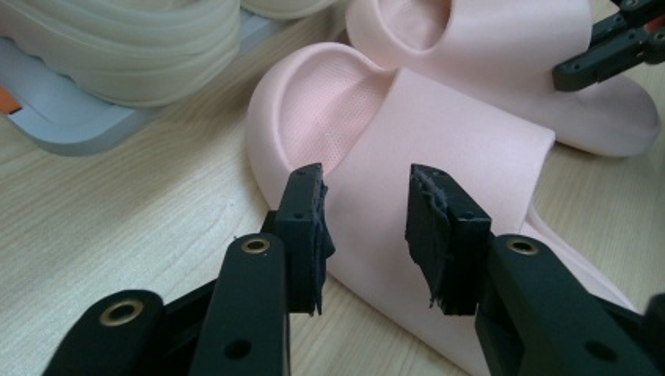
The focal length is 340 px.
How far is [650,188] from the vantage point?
28.1cm

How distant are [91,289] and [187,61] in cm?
10.5

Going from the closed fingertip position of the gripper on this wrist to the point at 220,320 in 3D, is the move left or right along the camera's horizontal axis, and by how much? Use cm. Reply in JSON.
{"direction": "left", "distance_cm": 2.8}

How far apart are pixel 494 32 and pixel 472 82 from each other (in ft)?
0.100

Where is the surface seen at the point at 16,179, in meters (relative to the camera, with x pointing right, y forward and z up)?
(-0.140, 0.150, 0.004)

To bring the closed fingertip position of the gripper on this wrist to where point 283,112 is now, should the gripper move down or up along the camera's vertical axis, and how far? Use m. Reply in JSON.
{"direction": "up", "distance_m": 0.039}

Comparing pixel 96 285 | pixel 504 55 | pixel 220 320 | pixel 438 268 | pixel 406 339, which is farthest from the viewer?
pixel 504 55

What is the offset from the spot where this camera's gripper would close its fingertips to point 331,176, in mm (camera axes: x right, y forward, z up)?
(-10, 38, 7)

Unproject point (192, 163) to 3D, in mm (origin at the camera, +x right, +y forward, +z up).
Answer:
(-73, 176, 13)

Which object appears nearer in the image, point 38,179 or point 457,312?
point 457,312

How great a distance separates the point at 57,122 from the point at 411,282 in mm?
175

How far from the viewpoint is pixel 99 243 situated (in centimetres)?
14.9

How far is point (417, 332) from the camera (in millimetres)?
162

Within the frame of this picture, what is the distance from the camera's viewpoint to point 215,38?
0.153 m

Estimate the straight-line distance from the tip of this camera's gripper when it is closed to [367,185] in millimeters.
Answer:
34

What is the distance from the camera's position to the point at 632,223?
0.258 m

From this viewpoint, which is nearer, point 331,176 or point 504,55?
point 331,176

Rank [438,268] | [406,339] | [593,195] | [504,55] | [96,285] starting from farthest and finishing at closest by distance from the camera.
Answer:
1. [593,195]
2. [504,55]
3. [406,339]
4. [96,285]
5. [438,268]

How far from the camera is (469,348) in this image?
15.5 cm

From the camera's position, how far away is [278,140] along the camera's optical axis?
15.4 cm

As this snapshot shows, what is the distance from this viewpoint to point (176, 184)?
0.555 feet

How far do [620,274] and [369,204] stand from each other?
0.210m

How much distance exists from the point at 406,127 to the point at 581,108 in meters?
0.175

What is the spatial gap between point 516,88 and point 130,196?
0.234 metres

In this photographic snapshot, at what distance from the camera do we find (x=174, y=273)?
0.153 m

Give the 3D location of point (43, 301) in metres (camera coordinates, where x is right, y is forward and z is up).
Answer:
(-0.116, 0.135, -0.045)

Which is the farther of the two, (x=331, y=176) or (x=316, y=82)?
(x=316, y=82)
